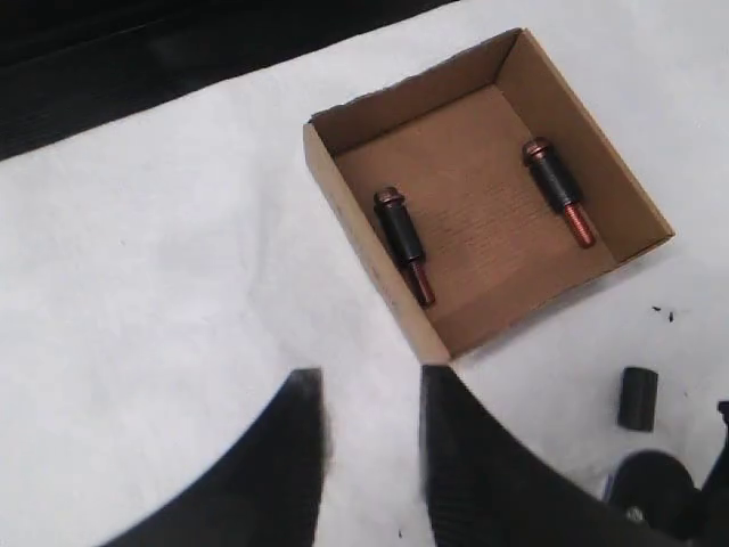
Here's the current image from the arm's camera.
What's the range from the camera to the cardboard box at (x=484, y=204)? Looking through the camera, the cardboard box at (x=484, y=204) is about 36.1 cm away.
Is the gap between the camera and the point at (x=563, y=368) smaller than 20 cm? Nope.
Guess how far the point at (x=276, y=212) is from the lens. The estimated depth of the point at (x=276, y=212) from the camera is 35.0 cm.
